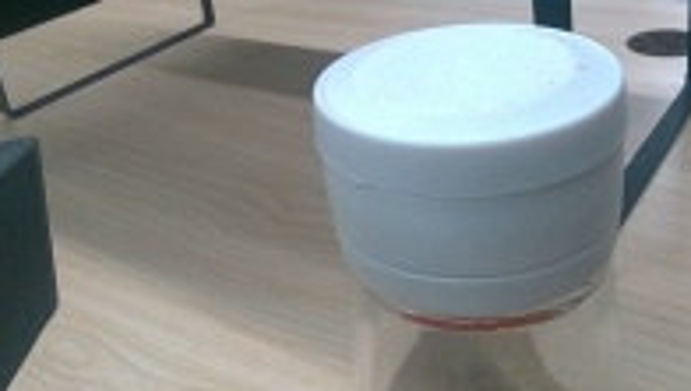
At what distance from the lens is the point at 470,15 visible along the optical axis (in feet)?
1.96

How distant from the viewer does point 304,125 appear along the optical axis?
18.11 inches

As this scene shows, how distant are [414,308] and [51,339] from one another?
0.708 ft

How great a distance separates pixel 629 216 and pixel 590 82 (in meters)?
0.22

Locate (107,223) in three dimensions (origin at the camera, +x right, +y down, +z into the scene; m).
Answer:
(-0.119, 0.014, 0.386)

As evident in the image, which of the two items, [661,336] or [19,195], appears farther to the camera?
[661,336]

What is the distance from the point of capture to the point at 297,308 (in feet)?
1.03

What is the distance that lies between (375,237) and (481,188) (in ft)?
0.08

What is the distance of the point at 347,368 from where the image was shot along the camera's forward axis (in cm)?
28.4

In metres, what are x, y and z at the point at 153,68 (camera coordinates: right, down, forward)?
(-0.148, -0.098, 0.582)

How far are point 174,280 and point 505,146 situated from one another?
0.791 feet

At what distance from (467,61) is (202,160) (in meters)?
0.30

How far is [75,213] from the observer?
399mm

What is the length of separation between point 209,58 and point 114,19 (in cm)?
17.8

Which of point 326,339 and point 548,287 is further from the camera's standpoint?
point 326,339

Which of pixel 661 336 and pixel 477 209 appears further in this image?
pixel 661 336

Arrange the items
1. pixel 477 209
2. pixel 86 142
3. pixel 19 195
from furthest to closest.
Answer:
1. pixel 86 142
2. pixel 477 209
3. pixel 19 195

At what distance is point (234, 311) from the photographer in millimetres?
317

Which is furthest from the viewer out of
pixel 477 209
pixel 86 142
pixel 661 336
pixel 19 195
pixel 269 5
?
pixel 269 5

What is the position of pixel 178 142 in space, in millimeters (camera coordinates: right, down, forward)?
(-100, -32, 457)

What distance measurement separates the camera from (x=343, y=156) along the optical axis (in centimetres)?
13.8

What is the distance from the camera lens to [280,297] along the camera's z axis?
0.32m

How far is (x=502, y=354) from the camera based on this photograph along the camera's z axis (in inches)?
5.86
